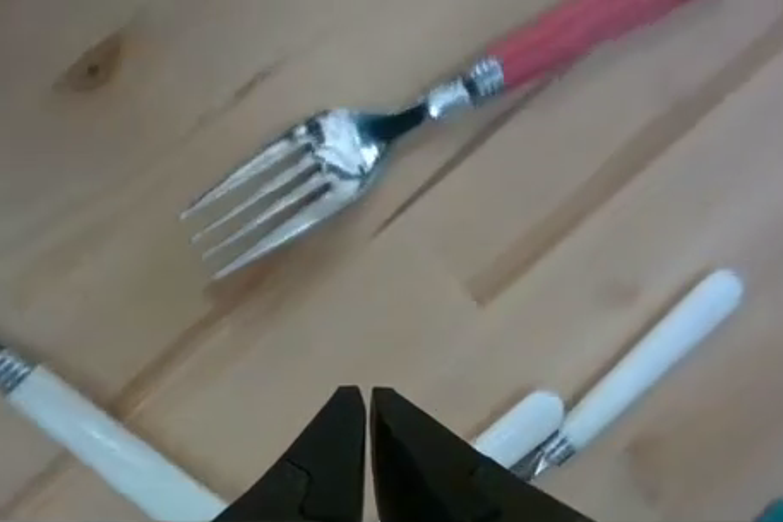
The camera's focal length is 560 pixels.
Q1. If a tool must reach the white handle @ (x=655, y=349) from the side not facing the red fork @ (x=451, y=105), is that right or left, from the camera's view?
A1. right

Q2. Counting sideways only, which of the white handle @ (x=655, y=349) or the red fork @ (x=451, y=105) sits farther from the left side of the frame?
A2. the white handle

